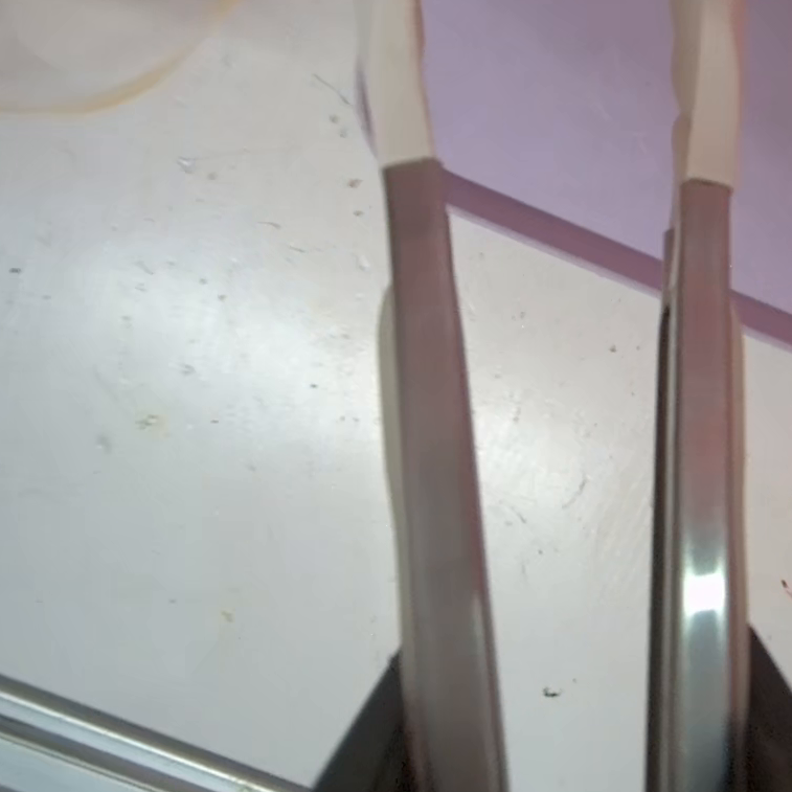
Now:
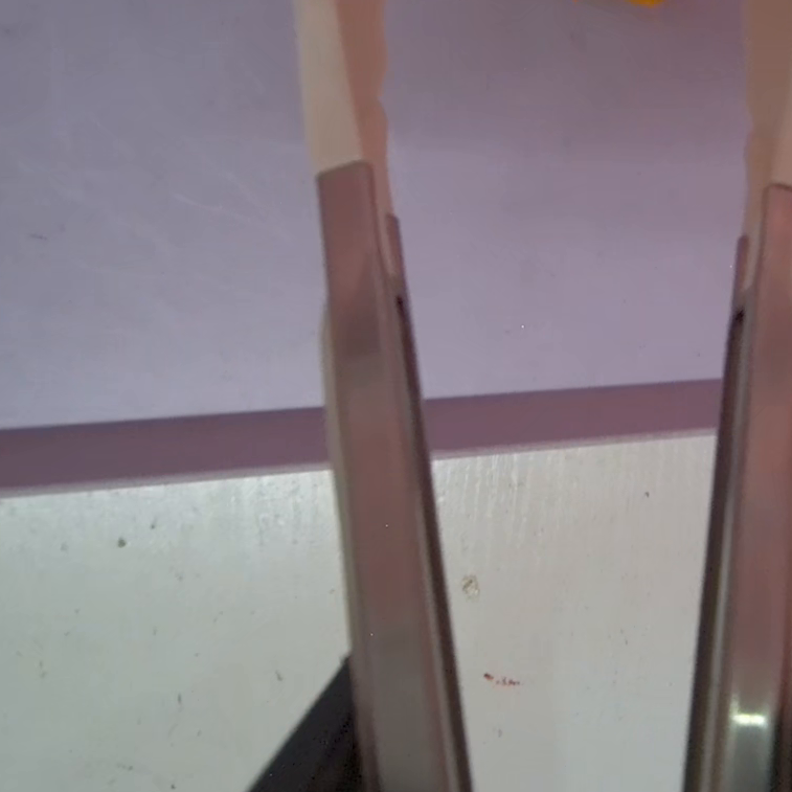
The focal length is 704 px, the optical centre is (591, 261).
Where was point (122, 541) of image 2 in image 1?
[618, 345]
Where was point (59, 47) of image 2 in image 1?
[768, 14]
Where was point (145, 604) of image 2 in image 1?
[605, 399]
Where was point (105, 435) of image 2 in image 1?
[659, 265]
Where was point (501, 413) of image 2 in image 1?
out of view
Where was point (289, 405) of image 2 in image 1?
[769, 301]
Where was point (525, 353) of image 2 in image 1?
out of view
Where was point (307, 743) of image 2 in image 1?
on the gripper
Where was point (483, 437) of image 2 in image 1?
out of view
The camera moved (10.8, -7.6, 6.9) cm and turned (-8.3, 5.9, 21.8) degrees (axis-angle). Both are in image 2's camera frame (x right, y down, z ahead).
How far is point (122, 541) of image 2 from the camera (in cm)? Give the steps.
Match in image 1: (618, 345)
Lens distortion: small, but non-square pixels can throw off triangulation
Estimated depth: about 18.2 cm
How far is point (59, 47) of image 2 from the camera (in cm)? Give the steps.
Match in image 1: (768, 14)
Lens distortion: small, but non-square pixels can throw off triangulation
Estimated depth: about 14.7 cm
